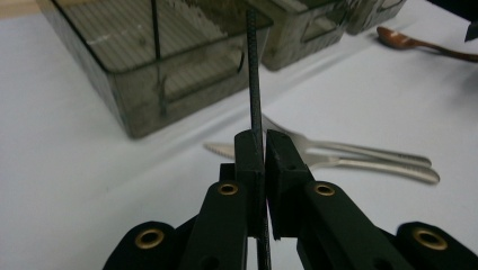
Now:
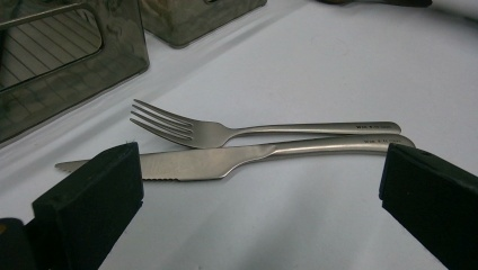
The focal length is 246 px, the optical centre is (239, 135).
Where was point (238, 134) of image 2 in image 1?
[315, 145]
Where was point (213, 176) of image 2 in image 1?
hidden
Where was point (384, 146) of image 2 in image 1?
[416, 174]
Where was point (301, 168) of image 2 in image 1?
[356, 177]
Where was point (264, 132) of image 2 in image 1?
[333, 147]
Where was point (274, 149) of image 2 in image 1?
[339, 160]
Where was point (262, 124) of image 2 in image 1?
[331, 141]
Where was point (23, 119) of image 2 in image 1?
[185, 111]
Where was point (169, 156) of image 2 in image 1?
hidden
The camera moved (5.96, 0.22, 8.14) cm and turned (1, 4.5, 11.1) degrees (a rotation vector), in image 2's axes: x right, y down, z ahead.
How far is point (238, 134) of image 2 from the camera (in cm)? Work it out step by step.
Same point in image 1: (315, 145)
Lens distortion: small
Corrected for the turn = (315, 145) rotated by (-1, -4.5, -11.1) degrees = (295, 136)
Shift in x = 295 − 238 = 57 px
Pixels from centre = 295 − 239 = 56 px
Depth = (focal length × move right − pixels from centre × move ahead) ÷ shift = (246 × 5.96 − 56 × 8.14) ÷ 57 = (1466.16 − 455.84) ÷ 57 = 1010.32 ÷ 57 = 17.7 cm
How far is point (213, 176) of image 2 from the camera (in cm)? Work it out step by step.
Same point in image 1: hidden, so can't triangulate
Depth ≈ 15.0 cm
